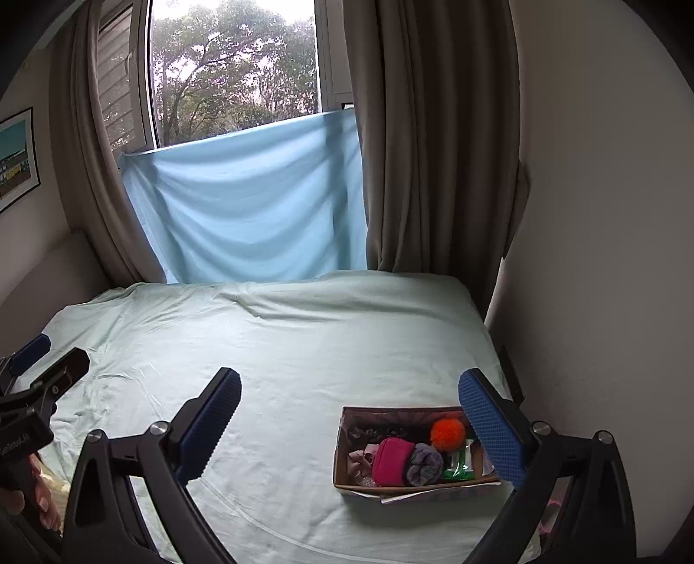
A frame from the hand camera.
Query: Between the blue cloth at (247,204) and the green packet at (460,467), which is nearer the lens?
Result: The green packet.
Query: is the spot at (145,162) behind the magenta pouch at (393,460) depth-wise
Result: Yes.
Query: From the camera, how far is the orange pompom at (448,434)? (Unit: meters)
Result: 0.447 m.
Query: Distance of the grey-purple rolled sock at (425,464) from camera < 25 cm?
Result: No.
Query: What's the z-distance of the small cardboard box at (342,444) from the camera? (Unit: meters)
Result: 0.462 m.
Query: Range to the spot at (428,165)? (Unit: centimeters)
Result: 79.3 cm.
